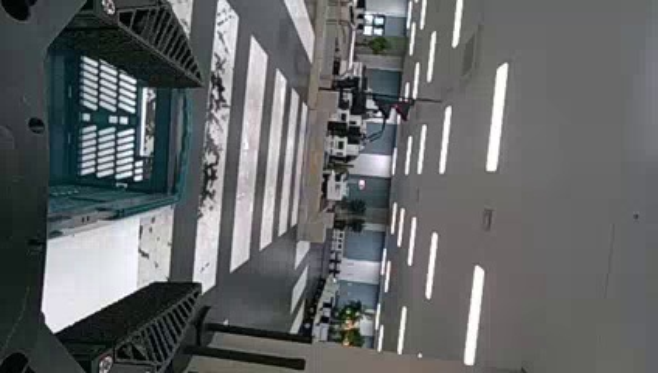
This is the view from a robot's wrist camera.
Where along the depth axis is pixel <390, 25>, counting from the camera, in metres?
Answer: Pixel <390, 25> sits about 13.780 metres away.
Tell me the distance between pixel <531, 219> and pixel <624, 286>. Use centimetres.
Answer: Close to 112.2 centimetres.
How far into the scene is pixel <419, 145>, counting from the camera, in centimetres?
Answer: Looks like 899.1 centimetres.
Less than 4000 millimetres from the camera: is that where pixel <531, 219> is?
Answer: yes
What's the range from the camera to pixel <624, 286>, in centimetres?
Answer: Somewhere near 191.1 centimetres.
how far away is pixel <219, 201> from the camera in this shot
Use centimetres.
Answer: Approximately 280.0 centimetres.
